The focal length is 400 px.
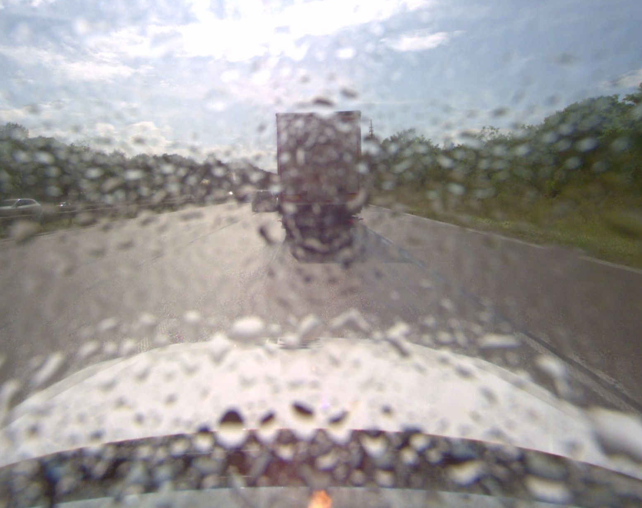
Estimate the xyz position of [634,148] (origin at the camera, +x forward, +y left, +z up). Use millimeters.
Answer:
(17301, -12716, 4329)

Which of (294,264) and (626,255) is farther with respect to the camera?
(626,255)

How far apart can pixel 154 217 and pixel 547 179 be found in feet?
78.2

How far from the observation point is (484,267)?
7.99m

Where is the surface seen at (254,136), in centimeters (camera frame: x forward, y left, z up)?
(1182, 207, 355)

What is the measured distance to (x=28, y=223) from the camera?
14293 mm

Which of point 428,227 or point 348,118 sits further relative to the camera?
point 428,227

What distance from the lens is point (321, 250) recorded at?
10058mm

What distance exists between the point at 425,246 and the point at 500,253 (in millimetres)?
1814

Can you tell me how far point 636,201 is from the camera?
17.3 m

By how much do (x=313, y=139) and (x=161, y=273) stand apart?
21.2ft

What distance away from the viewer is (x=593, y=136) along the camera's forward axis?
22.9 meters

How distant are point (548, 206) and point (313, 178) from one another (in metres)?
15.4

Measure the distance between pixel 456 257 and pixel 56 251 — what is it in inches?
380

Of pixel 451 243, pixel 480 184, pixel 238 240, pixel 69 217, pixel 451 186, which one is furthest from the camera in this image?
pixel 451 186

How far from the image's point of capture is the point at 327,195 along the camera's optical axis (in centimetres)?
1226

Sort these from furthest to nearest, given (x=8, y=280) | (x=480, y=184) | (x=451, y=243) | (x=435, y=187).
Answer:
(x=435, y=187), (x=480, y=184), (x=451, y=243), (x=8, y=280)

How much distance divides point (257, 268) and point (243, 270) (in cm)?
37

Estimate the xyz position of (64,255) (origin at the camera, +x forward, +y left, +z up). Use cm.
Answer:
(936, 627, -6)

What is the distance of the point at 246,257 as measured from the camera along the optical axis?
897 cm

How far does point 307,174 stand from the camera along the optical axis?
12.1 meters

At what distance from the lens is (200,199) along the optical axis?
38328 mm

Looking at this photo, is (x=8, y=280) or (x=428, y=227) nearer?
(x=8, y=280)
